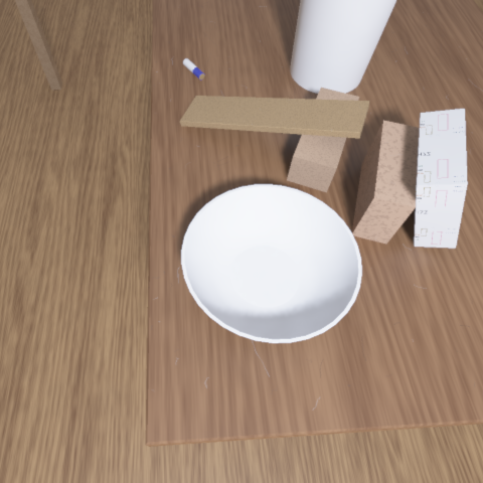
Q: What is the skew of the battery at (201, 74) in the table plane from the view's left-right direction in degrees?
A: 52 deg.
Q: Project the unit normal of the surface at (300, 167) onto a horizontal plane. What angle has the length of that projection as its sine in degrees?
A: 90 deg.
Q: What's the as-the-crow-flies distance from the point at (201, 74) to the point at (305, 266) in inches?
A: 13.3 inches.
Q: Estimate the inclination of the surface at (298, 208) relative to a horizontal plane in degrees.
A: 58 deg.
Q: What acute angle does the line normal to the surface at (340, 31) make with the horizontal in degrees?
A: 2 deg.
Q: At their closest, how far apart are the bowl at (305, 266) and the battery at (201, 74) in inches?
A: 9.9 inches.
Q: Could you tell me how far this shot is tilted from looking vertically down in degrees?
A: 31 deg.
